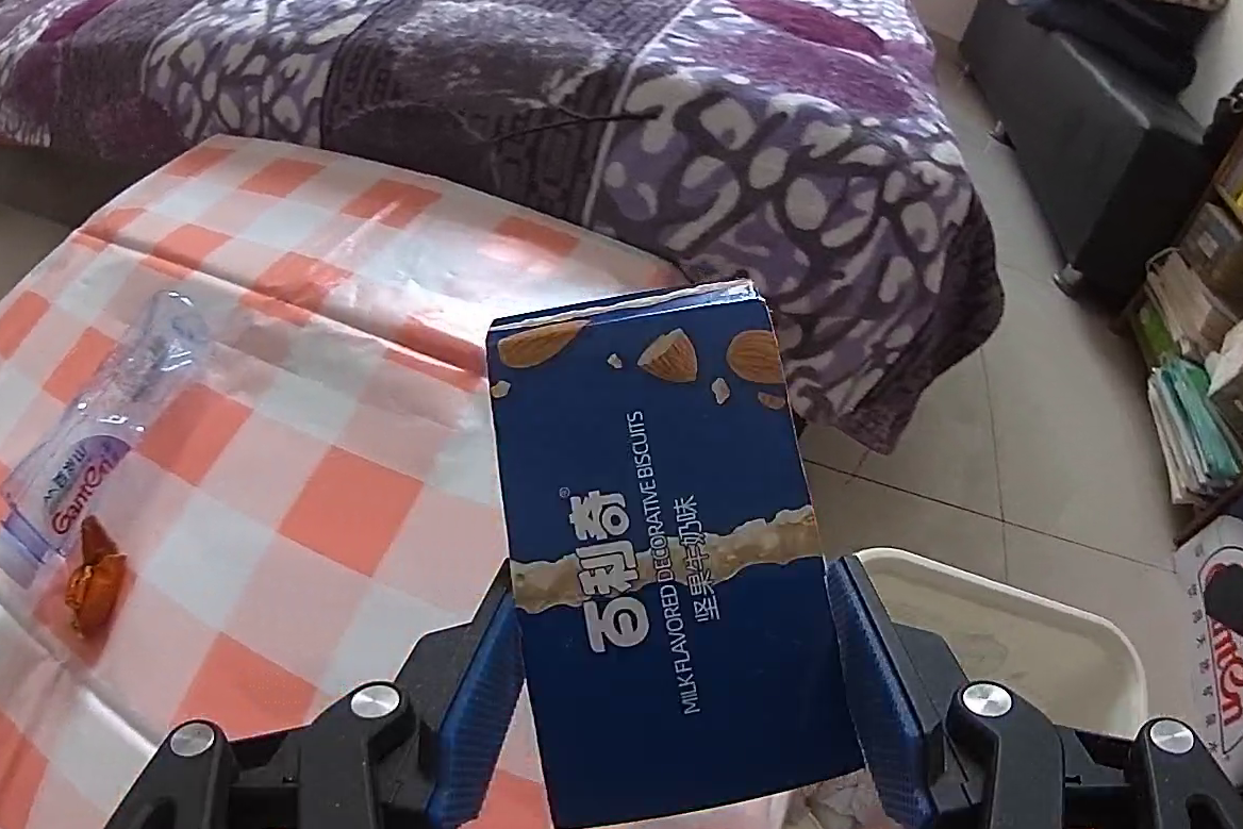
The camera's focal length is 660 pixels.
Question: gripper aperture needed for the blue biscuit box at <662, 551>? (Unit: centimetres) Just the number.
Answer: 5

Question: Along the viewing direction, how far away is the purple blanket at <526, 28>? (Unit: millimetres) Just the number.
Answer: 470

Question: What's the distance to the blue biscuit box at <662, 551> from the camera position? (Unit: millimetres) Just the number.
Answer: 111

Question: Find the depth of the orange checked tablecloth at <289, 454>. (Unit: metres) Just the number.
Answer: 0.29

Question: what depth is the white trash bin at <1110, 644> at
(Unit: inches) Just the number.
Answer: 13

